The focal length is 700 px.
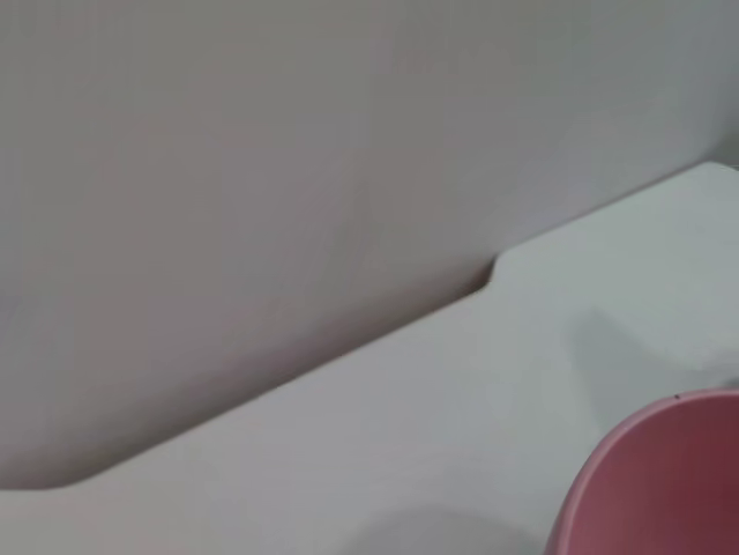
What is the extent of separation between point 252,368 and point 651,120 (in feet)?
1.344

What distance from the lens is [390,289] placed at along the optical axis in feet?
1.577

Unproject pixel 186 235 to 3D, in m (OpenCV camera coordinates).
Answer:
(-0.081, -0.021, 0.326)

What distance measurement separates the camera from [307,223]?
381 millimetres

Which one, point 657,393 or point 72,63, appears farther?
point 657,393

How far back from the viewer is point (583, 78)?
1.593ft

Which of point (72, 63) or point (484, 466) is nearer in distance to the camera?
point (72, 63)

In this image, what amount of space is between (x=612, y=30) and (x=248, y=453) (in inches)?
14.08

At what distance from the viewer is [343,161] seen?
1.212 ft

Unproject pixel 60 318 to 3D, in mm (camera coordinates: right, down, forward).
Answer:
(-131, 16, 308)

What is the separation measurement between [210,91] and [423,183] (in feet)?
0.575

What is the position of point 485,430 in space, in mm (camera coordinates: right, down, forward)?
(72, 88, 413)

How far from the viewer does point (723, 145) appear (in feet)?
2.564

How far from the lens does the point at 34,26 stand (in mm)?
229

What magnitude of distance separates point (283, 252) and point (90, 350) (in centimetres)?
10.9

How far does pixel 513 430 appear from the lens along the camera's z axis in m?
0.417

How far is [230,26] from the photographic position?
27.6cm

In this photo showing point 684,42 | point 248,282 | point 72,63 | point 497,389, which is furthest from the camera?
point 684,42

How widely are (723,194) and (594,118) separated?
0.262 metres

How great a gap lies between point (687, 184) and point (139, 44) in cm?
61.8

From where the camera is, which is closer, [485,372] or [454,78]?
[454,78]

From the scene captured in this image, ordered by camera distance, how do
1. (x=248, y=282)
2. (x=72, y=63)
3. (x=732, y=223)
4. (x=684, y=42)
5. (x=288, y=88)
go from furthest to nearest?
(x=732, y=223), (x=684, y=42), (x=248, y=282), (x=288, y=88), (x=72, y=63)

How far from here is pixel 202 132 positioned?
0.297 meters
